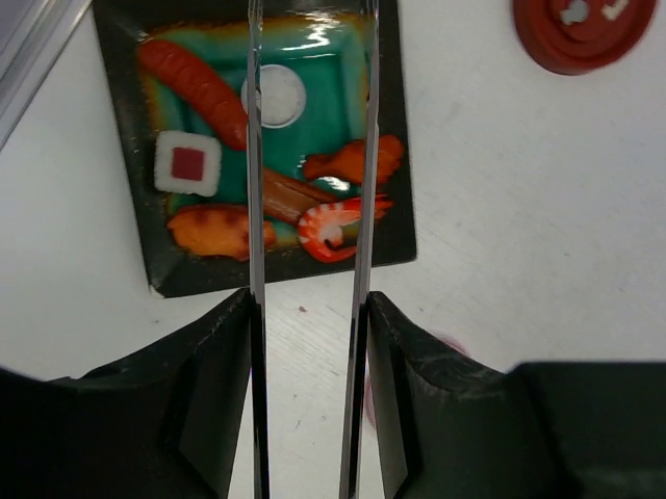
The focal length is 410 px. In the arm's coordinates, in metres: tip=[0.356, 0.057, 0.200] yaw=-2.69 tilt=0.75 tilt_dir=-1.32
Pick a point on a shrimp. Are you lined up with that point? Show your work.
Shrimp: at (319, 224)
Where the gripper would land, going straight down: (278, 241)
Error right in the image ≈ 0.029 m
Error up in the image ≈ 0.015 m
Image right, in the arm's axes = (cos(yaw), sin(yaw)) = (cos(-2.69), sin(-2.69)) = (-0.900, -0.436)
Image up, in the arm's axes = (-sin(yaw), cos(yaw)) = (0.436, -0.900)
Move = error right × image right + error up × image up = 0.029 × (-0.900, -0.436) + 0.015 × (0.436, -0.900) = (-0.020, -0.026) m
New position = tip + move = (0.356, 0.057) + (-0.020, -0.026) = (0.336, 0.031) m
Distance to move = √((-0.020)² + (-0.026)²) = 0.033 m
Lined up (within 0.02 m)? 0.033 ≥ 0.02, so no
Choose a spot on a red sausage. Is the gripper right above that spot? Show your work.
Red sausage: at (164, 59)
Where the gripper would land, going straight down: (278, 241)
Error right in the image ≈ -0.074 m
Error up in the image ≈ 0.123 m
Image right, in the arm's axes = (cos(yaw), sin(yaw)) = (cos(-2.69), sin(-2.69)) = (-0.900, -0.436)
Image up, in the arm's axes = (-sin(yaw), cos(yaw)) = (0.436, -0.900)
Move = error right × image right + error up × image up = -0.074 × (-0.900, -0.436) + 0.123 × (0.436, -0.900) = (0.120, -0.078) m
New position = tip + move = (0.356, 0.057) + (0.120, -0.078) = (0.476, -0.021) m
Distance to move = √(0.120² + (-0.078)²) = 0.143 m
Lined up (within 0.02 m)? 0.143 ≥ 0.02, so no
